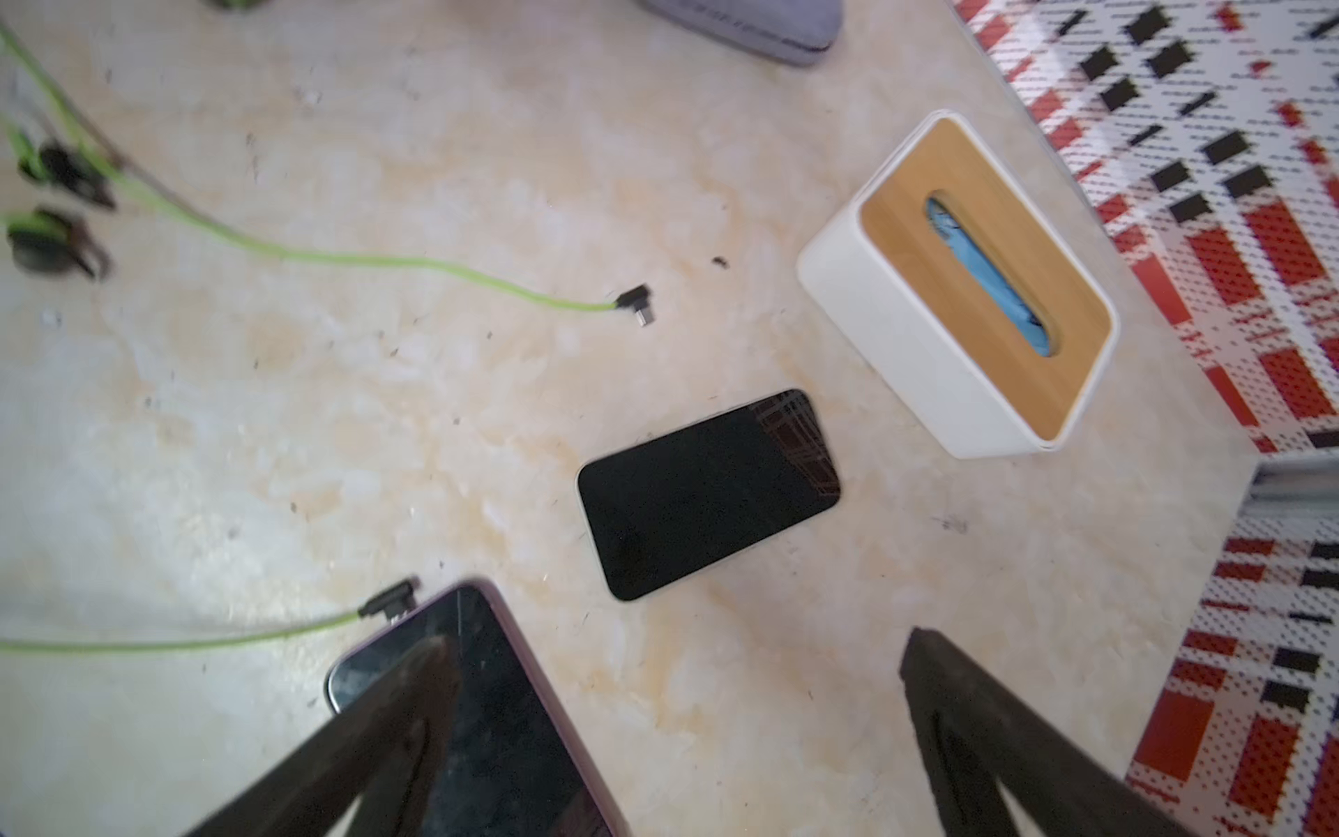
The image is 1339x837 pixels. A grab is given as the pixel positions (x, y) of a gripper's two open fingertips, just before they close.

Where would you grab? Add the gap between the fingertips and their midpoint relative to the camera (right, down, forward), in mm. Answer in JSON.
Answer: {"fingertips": [[686, 407], [741, 566]], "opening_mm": 90, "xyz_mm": [23, 40, 270]}

